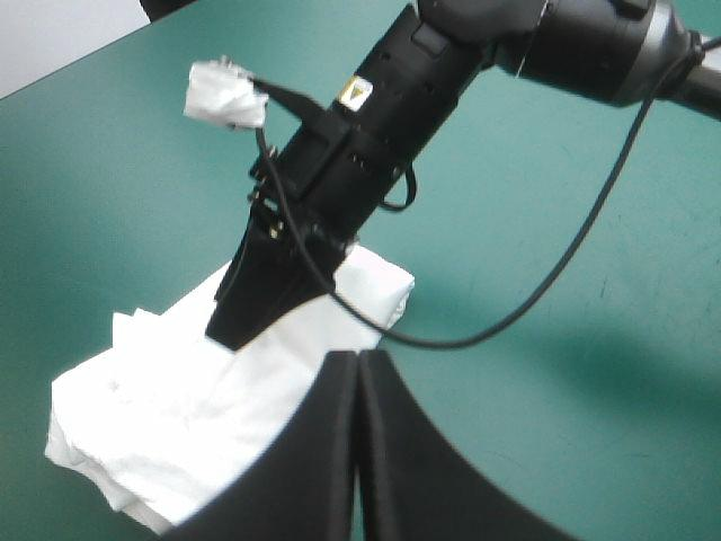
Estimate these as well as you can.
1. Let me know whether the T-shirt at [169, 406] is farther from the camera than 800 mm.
no
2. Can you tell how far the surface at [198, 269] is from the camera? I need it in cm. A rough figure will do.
I'd estimate 48 cm.
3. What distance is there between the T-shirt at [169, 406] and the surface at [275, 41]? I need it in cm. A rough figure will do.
It comes to 39 cm.
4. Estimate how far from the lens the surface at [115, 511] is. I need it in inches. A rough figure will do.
It's 16 in away.
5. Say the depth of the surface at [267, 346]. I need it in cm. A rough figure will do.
Estimated at 44 cm.
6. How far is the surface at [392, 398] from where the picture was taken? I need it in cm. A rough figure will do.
9 cm.
